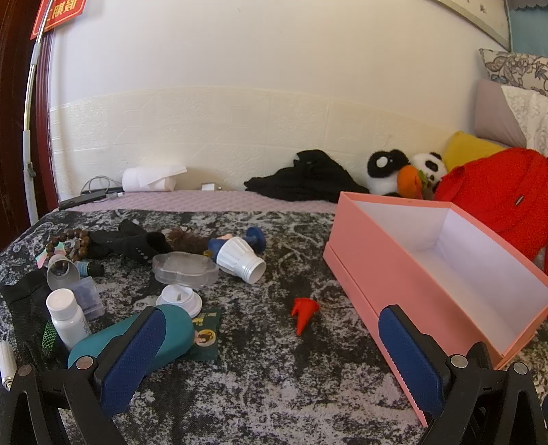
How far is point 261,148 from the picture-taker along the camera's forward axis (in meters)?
0.723

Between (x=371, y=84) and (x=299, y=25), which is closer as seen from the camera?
(x=299, y=25)

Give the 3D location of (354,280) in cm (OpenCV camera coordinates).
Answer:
(12.5, 7.8, 33.0)

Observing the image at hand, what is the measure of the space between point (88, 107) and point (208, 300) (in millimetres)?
817

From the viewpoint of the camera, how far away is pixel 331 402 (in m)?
0.196

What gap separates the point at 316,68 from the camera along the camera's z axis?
0.611 m

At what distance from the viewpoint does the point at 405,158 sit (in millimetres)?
583

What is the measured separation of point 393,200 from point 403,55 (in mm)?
637

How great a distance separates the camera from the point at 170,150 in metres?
0.698

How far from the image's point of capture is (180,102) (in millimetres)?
632

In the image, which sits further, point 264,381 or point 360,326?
point 360,326

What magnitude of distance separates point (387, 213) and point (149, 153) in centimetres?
72.0

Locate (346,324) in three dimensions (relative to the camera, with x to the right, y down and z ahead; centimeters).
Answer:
(10.4, 13.2, 29.4)

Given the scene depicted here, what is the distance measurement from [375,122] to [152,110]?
739 mm

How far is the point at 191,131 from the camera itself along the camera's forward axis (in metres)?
0.680

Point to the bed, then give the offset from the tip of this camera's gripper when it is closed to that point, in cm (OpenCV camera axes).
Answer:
(260,386), offset (-1.0, 13.2, 7.9)

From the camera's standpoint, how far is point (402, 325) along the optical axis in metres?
0.082

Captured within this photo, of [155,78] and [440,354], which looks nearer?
[440,354]
